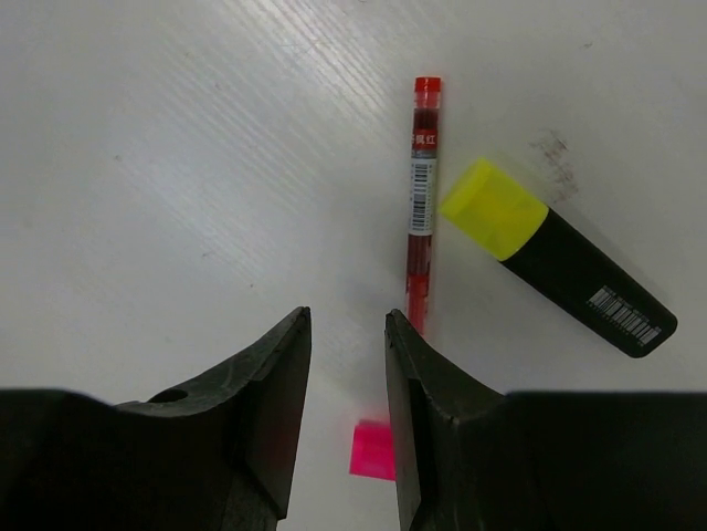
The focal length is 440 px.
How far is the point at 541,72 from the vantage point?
0.513 ft

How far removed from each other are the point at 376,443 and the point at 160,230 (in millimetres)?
140

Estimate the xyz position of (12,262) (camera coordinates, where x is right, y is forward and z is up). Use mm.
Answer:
(-172, 211, 0)

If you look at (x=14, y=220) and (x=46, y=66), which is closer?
(x=46, y=66)

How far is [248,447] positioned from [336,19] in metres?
0.147

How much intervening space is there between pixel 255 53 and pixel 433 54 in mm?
68

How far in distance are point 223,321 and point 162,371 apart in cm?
4.8

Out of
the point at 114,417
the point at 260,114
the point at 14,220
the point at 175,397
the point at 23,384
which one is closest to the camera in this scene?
the point at 114,417

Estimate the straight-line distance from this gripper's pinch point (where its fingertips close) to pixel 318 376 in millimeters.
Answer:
74

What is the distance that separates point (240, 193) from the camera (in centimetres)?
18.5

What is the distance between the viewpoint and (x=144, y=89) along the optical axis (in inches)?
6.90

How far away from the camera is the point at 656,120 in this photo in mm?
157

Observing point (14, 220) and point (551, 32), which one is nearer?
point (551, 32)

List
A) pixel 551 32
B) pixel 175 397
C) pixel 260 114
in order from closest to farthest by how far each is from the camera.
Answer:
pixel 175 397, pixel 551 32, pixel 260 114

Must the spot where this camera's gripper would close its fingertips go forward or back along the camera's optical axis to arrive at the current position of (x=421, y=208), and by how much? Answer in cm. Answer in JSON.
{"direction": "forward", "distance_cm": 2.3}

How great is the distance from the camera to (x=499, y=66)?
0.517 feet

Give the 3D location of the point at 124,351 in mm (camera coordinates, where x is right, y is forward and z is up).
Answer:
(-122, 220, -45)

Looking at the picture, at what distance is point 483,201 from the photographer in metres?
0.159

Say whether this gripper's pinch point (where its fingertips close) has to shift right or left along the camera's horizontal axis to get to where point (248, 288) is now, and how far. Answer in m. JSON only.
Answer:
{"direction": "left", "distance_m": 0.047}

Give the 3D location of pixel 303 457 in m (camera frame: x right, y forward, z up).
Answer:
(-0.032, 0.229, -0.103)

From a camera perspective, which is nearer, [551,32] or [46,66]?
[551,32]

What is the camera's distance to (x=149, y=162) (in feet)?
0.608

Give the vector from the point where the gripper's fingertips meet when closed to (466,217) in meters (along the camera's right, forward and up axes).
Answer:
(0.045, 0.014, 0.036)

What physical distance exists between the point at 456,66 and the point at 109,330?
0.665ft

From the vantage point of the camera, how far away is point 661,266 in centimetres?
17.4

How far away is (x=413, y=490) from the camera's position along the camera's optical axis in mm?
79

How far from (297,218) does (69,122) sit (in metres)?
0.106
